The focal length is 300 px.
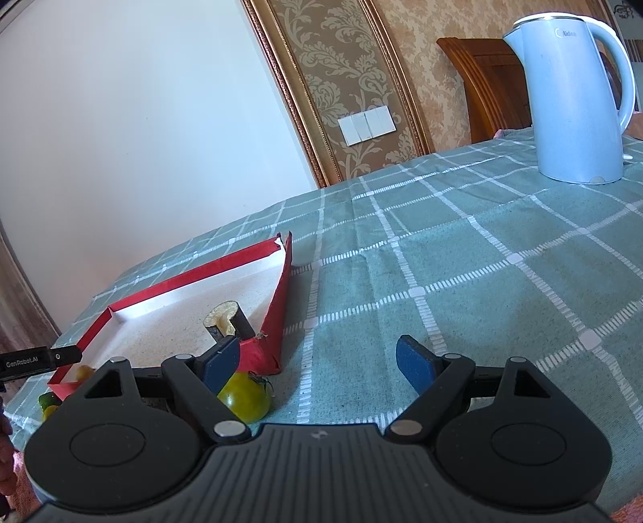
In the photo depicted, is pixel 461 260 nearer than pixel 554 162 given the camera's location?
Yes

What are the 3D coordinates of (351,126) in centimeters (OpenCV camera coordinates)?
(9.7, -43.0, 83.7)

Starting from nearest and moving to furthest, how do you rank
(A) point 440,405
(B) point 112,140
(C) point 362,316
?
1. (A) point 440,405
2. (C) point 362,316
3. (B) point 112,140

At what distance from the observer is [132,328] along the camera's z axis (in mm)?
362

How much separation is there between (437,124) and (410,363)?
3.521 ft

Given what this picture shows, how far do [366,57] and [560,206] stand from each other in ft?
2.622

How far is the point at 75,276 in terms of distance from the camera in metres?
0.864

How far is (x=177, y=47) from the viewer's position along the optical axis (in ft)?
2.298

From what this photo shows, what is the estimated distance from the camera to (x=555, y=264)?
0.597ft

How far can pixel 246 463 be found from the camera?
4.6cm

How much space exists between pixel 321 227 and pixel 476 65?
94.2 cm

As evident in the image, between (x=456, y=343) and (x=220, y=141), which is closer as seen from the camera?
(x=456, y=343)

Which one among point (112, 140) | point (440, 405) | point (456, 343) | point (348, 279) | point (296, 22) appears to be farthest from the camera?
point (112, 140)

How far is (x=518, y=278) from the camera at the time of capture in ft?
0.627

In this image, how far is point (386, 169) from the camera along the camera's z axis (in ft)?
2.030

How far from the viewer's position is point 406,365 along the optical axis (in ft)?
0.387

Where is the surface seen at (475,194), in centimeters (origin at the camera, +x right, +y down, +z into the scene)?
(20.5, -9.8, 34.8)

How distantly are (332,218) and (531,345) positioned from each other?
35.5cm

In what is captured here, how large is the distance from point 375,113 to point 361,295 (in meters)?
0.785

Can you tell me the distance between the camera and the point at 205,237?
0.683 meters

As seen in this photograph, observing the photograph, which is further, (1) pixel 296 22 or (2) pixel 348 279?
(1) pixel 296 22

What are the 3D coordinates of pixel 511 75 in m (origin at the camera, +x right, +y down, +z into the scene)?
(0.761, -0.766, 0.820)

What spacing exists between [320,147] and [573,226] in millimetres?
740
